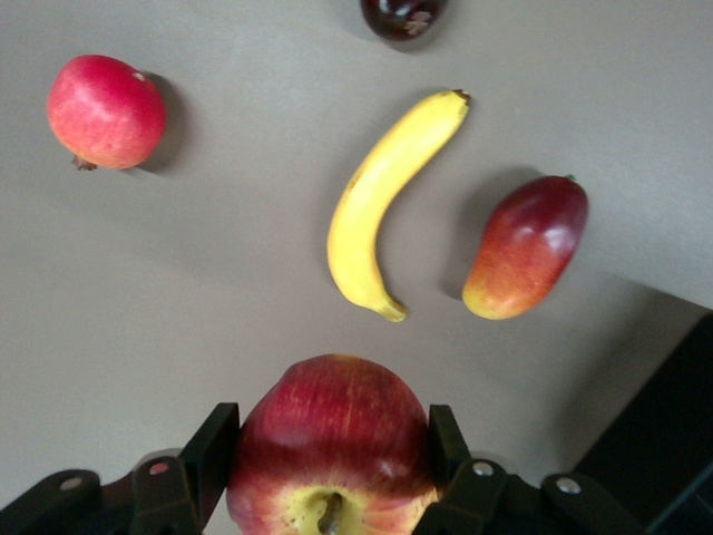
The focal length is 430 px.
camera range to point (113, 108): 29.6 centimeters
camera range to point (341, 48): 33.1 centimeters
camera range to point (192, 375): 43.6 centimeters
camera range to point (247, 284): 39.9 centimeters
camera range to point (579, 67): 31.8 centimeters
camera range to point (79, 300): 42.2 centimeters
